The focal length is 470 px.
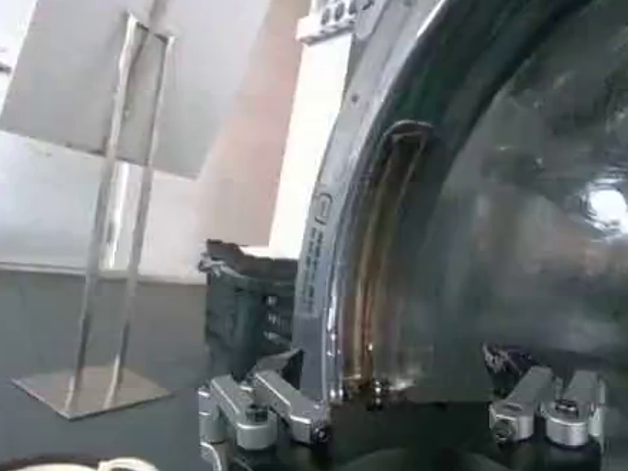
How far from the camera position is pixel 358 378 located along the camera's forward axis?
301 millimetres

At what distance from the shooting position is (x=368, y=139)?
279 millimetres

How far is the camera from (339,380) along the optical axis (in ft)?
0.97

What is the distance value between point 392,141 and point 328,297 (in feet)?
0.34

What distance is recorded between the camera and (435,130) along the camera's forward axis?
28.1 cm

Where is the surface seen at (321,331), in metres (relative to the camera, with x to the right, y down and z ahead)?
(0.006, 0.061, 0.301)

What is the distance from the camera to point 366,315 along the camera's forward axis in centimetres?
30.2

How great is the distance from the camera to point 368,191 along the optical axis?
0.29 metres

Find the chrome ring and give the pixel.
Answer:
[356, 219]

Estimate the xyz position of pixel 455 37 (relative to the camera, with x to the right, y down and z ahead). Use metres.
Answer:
(0.078, -0.108, 0.250)

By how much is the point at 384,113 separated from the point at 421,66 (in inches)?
1.31

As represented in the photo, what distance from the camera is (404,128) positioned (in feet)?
0.91

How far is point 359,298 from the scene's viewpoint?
11.84 inches
